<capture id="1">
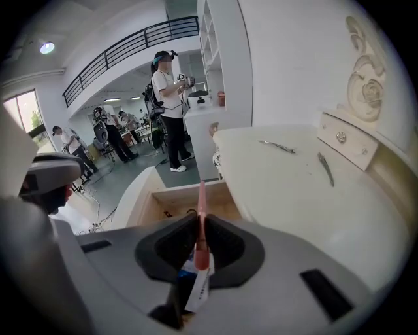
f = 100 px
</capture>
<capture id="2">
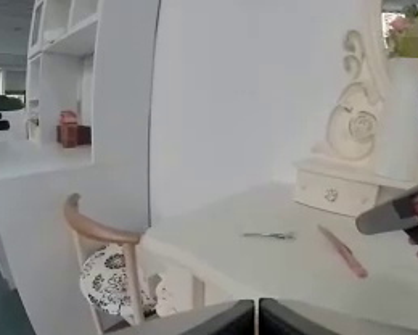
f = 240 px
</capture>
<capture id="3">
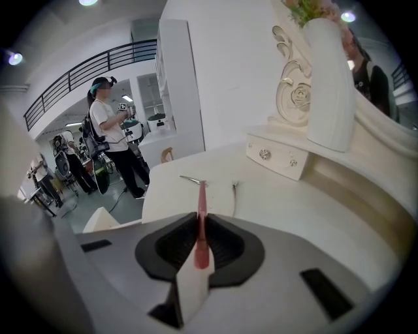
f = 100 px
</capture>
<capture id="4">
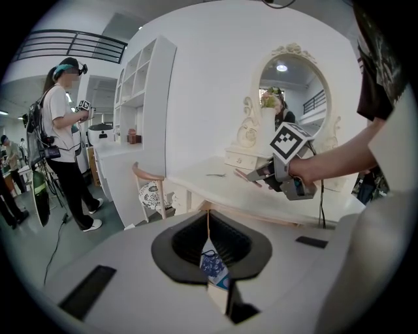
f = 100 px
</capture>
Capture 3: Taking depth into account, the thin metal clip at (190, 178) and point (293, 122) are 32.0 centimetres apart.
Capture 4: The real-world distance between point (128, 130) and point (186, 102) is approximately 98.0 centimetres.
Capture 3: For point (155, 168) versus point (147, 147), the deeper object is point (147, 147).
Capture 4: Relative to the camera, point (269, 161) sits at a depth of 21.2 centimetres.
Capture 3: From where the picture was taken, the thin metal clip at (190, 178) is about 23.6 centimetres away.
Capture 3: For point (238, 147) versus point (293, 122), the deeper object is point (238, 147).
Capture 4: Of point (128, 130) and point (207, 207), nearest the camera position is point (207, 207).
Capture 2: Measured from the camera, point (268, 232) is 36.2 centimetres away.
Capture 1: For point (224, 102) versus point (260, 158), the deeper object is point (224, 102).
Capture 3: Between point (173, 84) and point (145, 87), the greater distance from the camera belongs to point (145, 87).
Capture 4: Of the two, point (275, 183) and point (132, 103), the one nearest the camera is point (275, 183).
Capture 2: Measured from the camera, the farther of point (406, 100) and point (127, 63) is point (127, 63).
